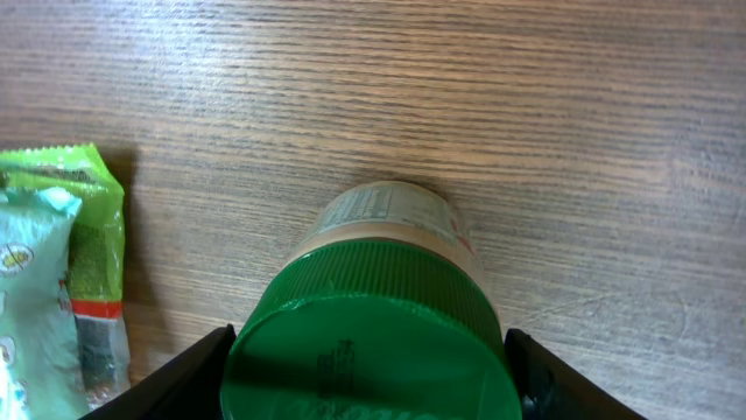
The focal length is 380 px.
If the robot exchanged the positions of the green cap located at 368,343 and the packet located at 65,167, would the packet located at 65,167 appear on the right or left of the green cap located at 368,343? Answer: Right.
Which half of a non-mirrored copy of this photo contains the part of the glossy green snack bag located at 42,394, left or right? Answer: Left.
If the green cap located at 368,343 tows the packet located at 65,167 behind it, which way is the pair heading in the image, left or right? Answer: Right.
If a point cloud filter discards everything nearer than a cutoff distance, which of the packet located at 65,167 or the green cap located at 368,343 could survive while the other is cut? Answer: The packet.
In a per-half count of items, which half's total, right or left, does the glossy green snack bag located at 42,394 add to? Answer: Left.
